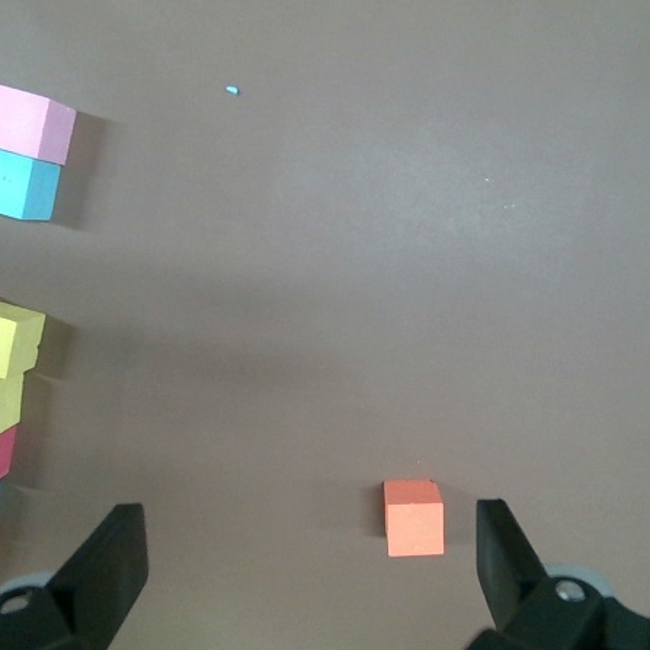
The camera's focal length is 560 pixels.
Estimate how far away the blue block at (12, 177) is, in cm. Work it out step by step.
Real size ~ 6.0 cm
Edge pixels: (3, 213), (19, 154)
Size in pixels = sqrt((19 - 3)**2 + (213 - 154)**2) = 61 px
Depth = focal length * real size / size in pixels = 560 * 6.0 / 61 = 55.1 cm
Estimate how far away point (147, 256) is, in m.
0.615
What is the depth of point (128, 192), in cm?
60.6
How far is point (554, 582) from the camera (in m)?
0.107
